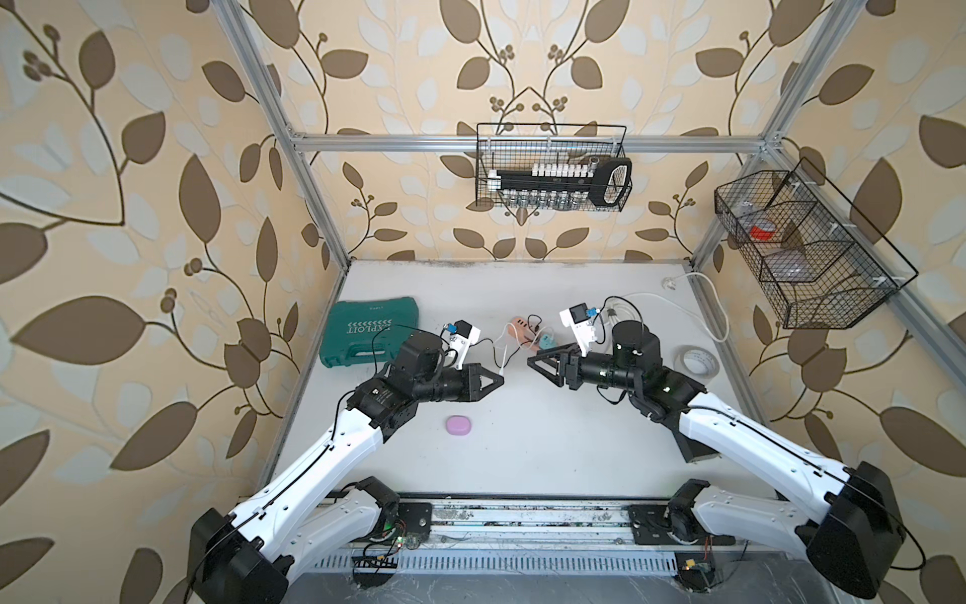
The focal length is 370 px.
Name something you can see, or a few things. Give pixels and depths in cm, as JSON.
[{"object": "red object in basket", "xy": [757, 232], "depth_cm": 81.7}, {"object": "purple earbuds case", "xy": [458, 426], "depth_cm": 87.2}, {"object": "black white socket set", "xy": [604, 181], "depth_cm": 83.9}, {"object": "white tape roll", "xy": [694, 361], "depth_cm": 97.8}]
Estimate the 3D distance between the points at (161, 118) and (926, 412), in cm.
133.4
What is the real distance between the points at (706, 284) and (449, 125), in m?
0.926
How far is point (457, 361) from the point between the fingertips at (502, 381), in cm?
11.2
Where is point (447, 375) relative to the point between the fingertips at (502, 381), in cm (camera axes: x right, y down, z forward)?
-9.6, -3.0, -8.5
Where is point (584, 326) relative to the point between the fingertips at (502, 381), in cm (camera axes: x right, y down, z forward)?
14.7, -11.3, -6.2
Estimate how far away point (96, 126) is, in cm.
50.9
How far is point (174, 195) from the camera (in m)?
0.634
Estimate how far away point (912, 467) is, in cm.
61.5
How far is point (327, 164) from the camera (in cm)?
100.4
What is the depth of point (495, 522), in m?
0.761
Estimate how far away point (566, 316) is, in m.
0.665
